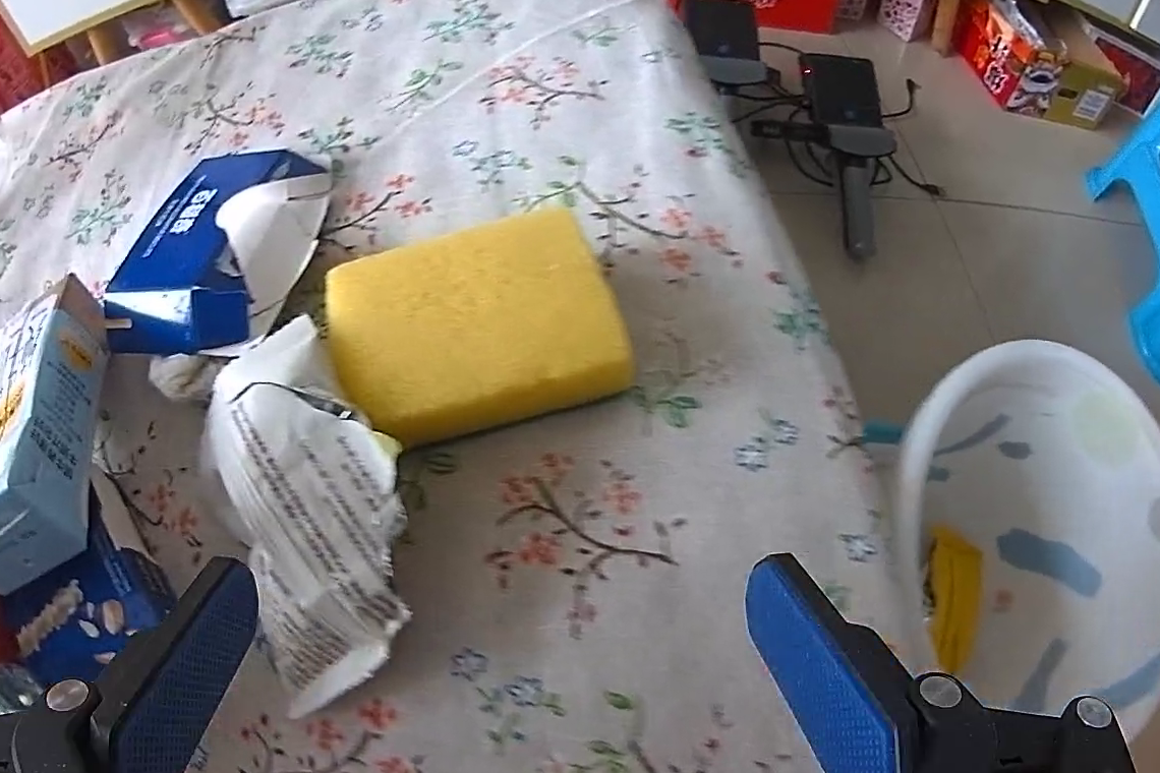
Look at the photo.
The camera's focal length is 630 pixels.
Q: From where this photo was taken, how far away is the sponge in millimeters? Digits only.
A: 182
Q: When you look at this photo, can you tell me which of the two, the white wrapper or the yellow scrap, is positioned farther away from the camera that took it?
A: yellow scrap
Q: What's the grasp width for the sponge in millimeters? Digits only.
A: 86
